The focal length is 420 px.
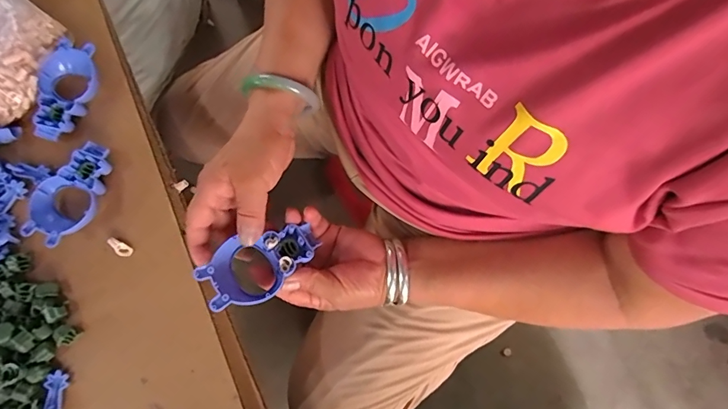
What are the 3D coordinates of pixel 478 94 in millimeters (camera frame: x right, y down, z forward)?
(60, -57, 221)

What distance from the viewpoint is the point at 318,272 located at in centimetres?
37.0

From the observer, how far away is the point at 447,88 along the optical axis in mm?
228

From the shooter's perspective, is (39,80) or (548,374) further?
(548,374)

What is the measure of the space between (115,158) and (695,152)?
47.3cm

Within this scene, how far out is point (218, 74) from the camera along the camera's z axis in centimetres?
50.3

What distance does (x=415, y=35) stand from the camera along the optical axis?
226 millimetres

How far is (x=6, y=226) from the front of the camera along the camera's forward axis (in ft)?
1.377

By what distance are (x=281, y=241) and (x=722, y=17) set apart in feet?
1.033

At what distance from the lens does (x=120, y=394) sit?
1.249ft

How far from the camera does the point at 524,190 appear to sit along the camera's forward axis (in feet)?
0.787

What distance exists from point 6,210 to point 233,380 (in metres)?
0.291

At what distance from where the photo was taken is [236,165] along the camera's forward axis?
334mm

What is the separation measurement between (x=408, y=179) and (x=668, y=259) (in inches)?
7.14

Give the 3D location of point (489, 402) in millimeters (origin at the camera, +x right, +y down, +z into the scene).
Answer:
(232, 363, 778)

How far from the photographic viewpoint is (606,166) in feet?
0.671

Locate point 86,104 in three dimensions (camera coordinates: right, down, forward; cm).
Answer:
(-29.1, -10.5, 44.4)

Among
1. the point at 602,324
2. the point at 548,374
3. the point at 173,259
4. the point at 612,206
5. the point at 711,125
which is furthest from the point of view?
the point at 548,374

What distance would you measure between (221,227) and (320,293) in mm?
105

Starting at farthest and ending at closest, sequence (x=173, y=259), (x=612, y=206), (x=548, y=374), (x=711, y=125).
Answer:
(x=548, y=374)
(x=173, y=259)
(x=612, y=206)
(x=711, y=125)

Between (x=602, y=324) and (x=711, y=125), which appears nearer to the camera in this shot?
(x=711, y=125)

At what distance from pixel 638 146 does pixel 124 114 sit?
464 mm

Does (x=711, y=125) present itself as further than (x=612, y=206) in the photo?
No
